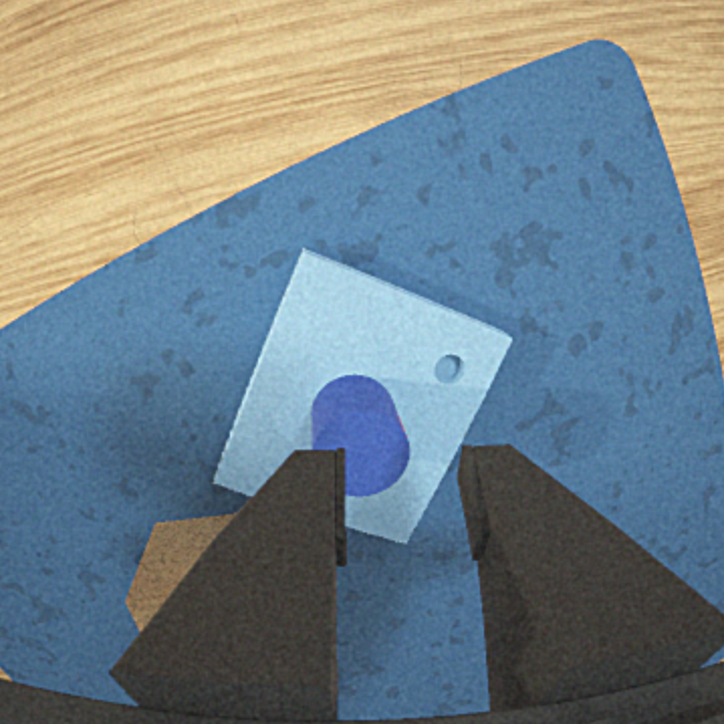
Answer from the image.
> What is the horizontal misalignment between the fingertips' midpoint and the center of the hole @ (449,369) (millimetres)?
22 mm
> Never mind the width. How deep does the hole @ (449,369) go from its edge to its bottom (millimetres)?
6 mm
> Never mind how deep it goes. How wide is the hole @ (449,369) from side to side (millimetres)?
9 mm
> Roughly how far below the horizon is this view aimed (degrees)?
71°
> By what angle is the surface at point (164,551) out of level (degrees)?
90°
